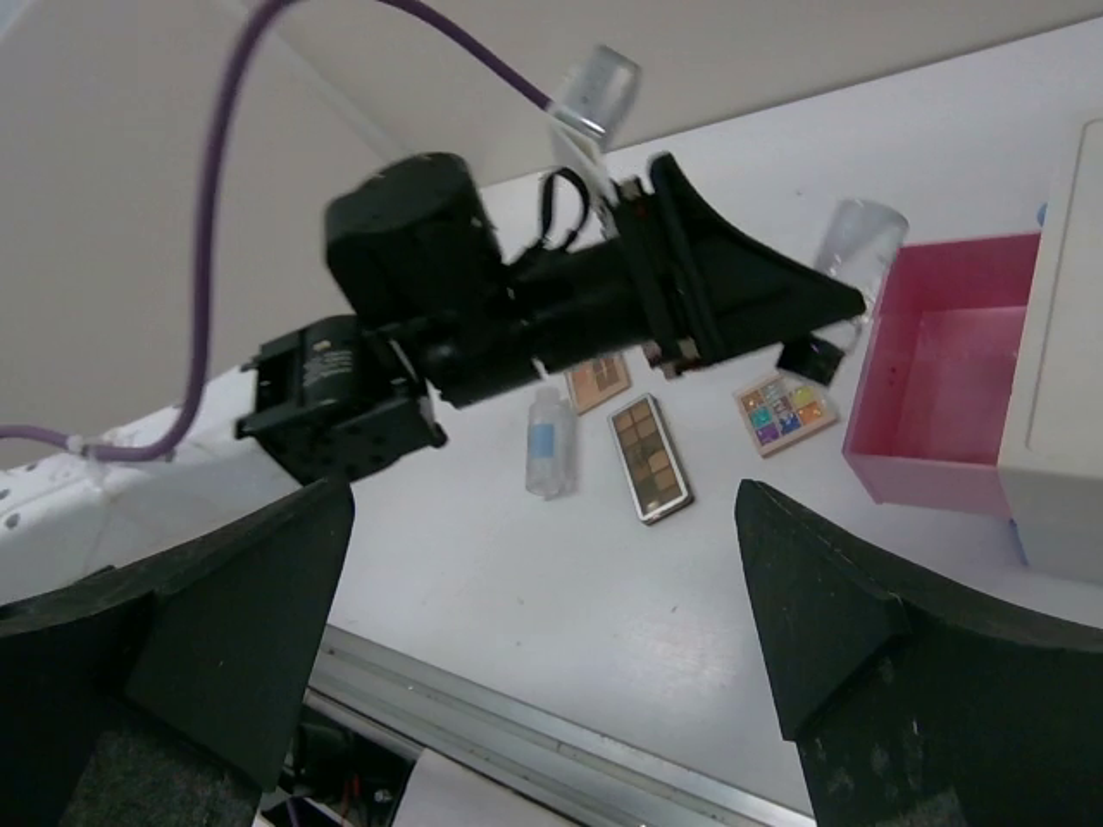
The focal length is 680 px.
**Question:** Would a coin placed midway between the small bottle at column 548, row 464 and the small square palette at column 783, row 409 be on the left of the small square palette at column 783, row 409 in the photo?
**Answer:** yes

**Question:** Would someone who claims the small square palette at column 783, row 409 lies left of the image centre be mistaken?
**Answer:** yes

